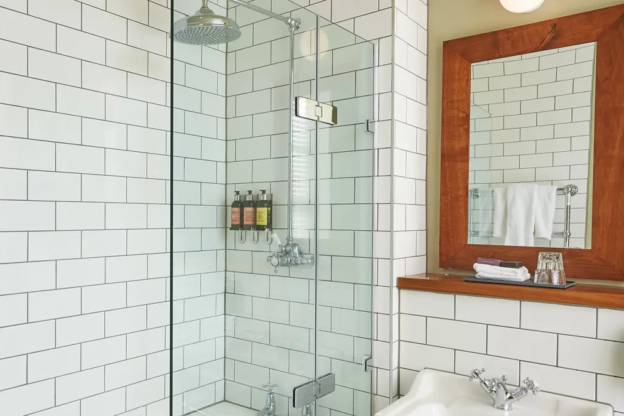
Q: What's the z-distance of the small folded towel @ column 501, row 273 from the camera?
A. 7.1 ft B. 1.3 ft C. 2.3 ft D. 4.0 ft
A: A
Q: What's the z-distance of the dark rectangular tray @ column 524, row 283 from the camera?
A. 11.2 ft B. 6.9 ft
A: B
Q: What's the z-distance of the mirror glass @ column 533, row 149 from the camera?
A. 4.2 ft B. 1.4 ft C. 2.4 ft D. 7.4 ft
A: D
